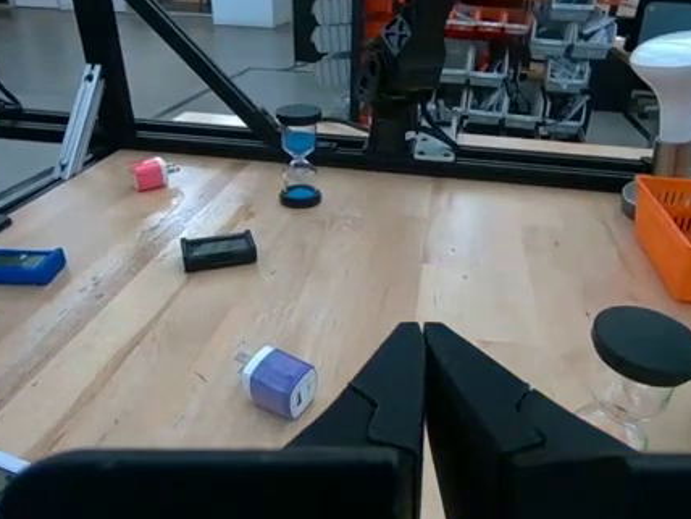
Operator: I'm trying to tell which is farther from the camera, the spot at <117, 96> or the spot at <580, 487>.
Robot: the spot at <117, 96>
Operator: how far away is the spot at <204, 201> from the camera in this shot
Report lengths in metres.
Robot: 0.599 m
Operator: Compare the depth of the spot at <682, 156> and the spot at <412, 162>; which is closer to the camera?
Robot: the spot at <682, 156>
Operator: how far away is the spot at <312, 288> from the camera in this shot
Report lengths in metres.
Robot: 0.447 m
Operator: Say the depth of the spot at <635, 8>. Report lengths in metres.
Robot: 2.083 m
Operator: Please determine how far apart the spot at <635, 8> and the spot at <412, 162> are. Report lengths in metres.
Robot: 2.019 m
